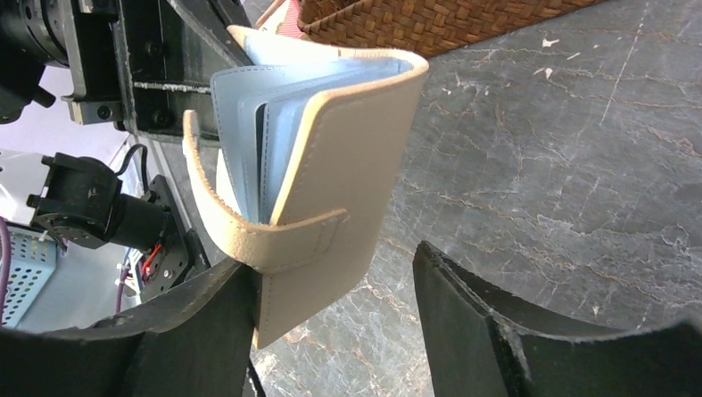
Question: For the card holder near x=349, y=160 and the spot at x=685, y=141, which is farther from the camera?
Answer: The spot at x=685, y=141.

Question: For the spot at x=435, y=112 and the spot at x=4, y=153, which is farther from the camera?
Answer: The spot at x=4, y=153.

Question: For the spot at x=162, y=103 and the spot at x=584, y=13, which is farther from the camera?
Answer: The spot at x=584, y=13.

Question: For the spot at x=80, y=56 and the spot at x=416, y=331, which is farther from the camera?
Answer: The spot at x=416, y=331.

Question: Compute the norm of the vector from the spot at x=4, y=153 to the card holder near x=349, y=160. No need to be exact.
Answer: 42 centimeters.

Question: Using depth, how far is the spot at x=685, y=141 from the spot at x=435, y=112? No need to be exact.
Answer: 16 centimeters.

